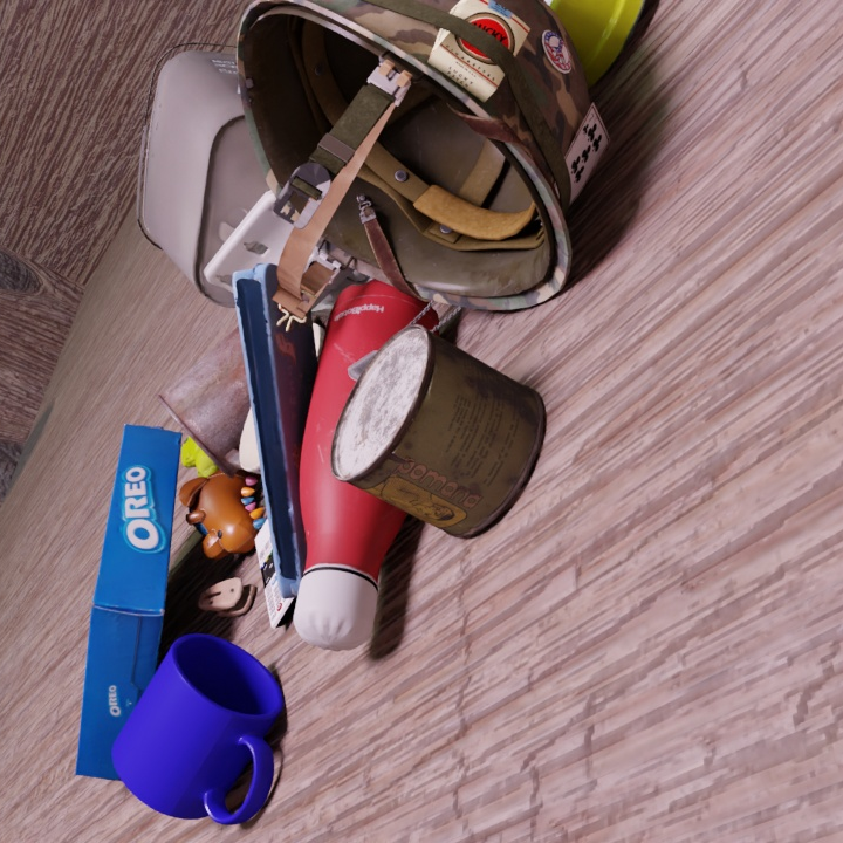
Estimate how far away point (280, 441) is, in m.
0.64
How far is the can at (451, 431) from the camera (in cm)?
56.2
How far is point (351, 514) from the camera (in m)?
0.60
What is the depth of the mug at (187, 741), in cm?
67.4
